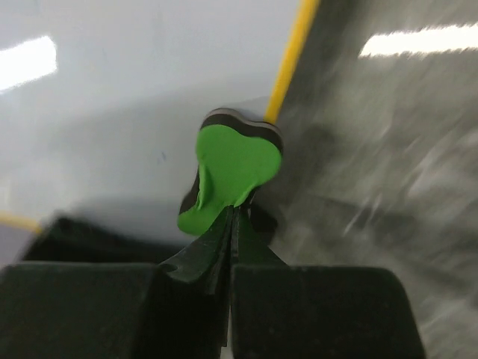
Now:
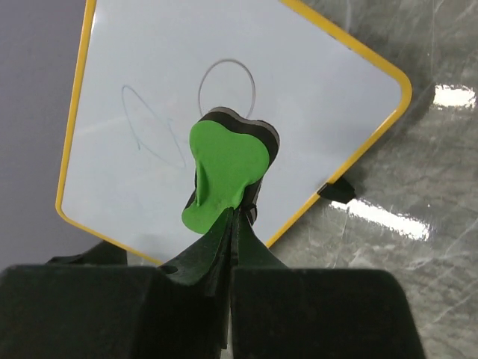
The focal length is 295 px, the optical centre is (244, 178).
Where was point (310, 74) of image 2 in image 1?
out of view
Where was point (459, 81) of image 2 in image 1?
out of view
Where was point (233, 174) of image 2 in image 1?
moved
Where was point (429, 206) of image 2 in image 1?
out of view
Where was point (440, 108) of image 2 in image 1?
out of view
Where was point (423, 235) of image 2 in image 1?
out of view
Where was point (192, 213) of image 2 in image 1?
moved
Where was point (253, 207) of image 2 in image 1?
moved
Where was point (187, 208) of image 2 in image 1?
moved
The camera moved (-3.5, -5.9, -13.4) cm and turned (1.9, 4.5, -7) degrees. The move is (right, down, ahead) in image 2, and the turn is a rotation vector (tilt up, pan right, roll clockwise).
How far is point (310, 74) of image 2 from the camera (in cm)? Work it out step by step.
Match in image 1: out of view, so can't triangulate
Depth ≈ 18.9 cm
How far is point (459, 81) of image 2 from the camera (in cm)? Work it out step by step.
Match in image 1: out of view, so can't triangulate
Depth ≈ 19.0 cm
